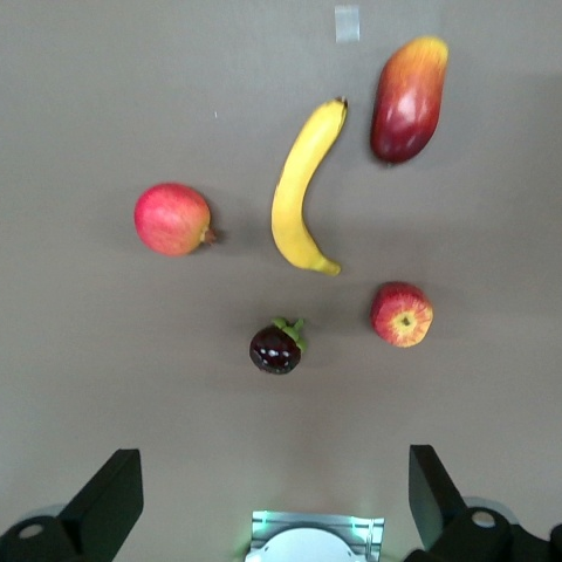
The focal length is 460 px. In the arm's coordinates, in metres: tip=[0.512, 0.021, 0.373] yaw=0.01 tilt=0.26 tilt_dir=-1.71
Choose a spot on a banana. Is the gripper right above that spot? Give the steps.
Banana: pixel (294, 240)
Spot straight below the gripper: (310, 226)
Gap right in the image ≈ -0.016 m
Gap up in the image ≈ -0.008 m
Image right, in the arm's axes = (cos(yaw), sin(yaw)) = (cos(0.01), sin(0.01)) = (1.000, 0.010)
Image up, in the arm's axes = (-sin(yaw), cos(yaw)) = (-0.010, 1.000)
Move = gap right · image right + gap up · image up = -0.016 · (1.000, 0.010) + (-0.008) · (-0.010, 1.000) = (-0.016, -0.008) m
New position = tip + move = (0.512, 0.021) + (-0.016, -0.008) = (0.496, 0.013) m
Length of the move = √((-0.016)² + (-0.008)²) = 0.018 m
Lined up (within 0.02 m)? 0.018 < 0.02, so yes
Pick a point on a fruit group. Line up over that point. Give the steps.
Fruit group: pixel (411, 81)
Spot straight below the gripper: (310, 226)
Gap right in the image ≈ 0.098 m
Gap up in the image ≈ 0.148 m
Image right, in the arm's axes = (cos(yaw), sin(yaw)) = (cos(0.01), sin(0.01)) = (1.000, 0.010)
Image up, in the arm's axes = (-sin(yaw), cos(yaw)) = (-0.010, 1.000)
Move = gap right · image right + gap up · image up = 0.098 · (1.000, 0.010) + 0.148 · (-0.010, 1.000) = (0.097, 0.149) m
New position = tip + move = (0.512, 0.021) + (0.097, 0.149) = (0.609, 0.170) m
Length of the move = √(0.097² + 0.149²) = 0.178 m
Lined up to begin with (within 0.02 m)? 0.178 ≥ 0.02, so no
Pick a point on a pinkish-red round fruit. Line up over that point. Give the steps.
Pinkish-red round fruit: pixel (171, 213)
Spot straight below the gripper: (310, 226)
Gap right in the image ≈ -0.138 m
Gap up in the image ≈ 0.028 m
Image right, in the arm's axes = (cos(yaw), sin(yaw)) = (cos(0.01), sin(0.01)) = (1.000, 0.010)
Image up, in the arm's axes = (-sin(yaw), cos(yaw)) = (-0.010, 1.000)
Move = gap right · image right + gap up · image up = -0.138 · (1.000, 0.010) + 0.028 · (-0.010, 1.000) = (-0.138, 0.027) m
New position = tip + move = (0.512, 0.021) + (-0.138, 0.027) = (0.374, 0.048) m
Length of the move = √((-0.138)² + 0.027²) = 0.141 m
Lined up to begin with (within 0.02 m)? 0.141 ≥ 0.02, so no
